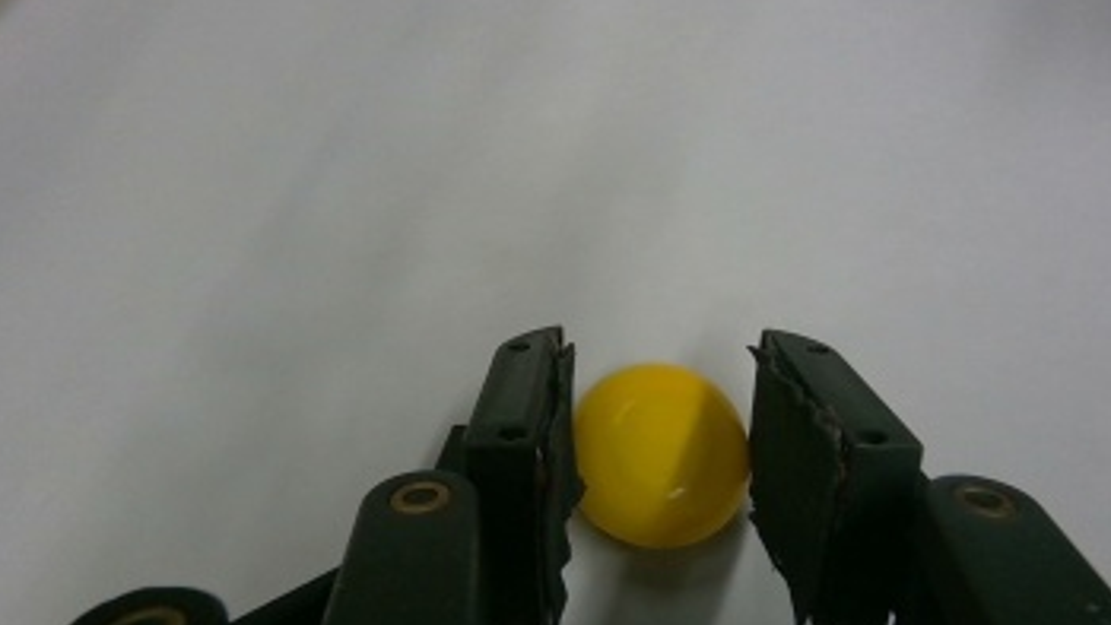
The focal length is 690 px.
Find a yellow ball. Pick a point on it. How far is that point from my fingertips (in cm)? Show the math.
Where the fingertips would meet: pixel (655, 411), depth ≈ 11.4 cm
Yellow ball: pixel (658, 436), depth ≈ 9.2 cm
Forward = object depth - fingertip depth = 9.2 - 11.4 = -2.2 cm
Right of the fingertips ≈ -0.1 cm
Down from the fingertips ≈ 0.2 cm
Straight-line distance = √(forward² + right² + down²) = √((-2.2)² + (-0.1)² + 0.2²) = 2.2 cm
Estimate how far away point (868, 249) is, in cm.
13.4
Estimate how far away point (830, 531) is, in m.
0.071
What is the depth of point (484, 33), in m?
0.149
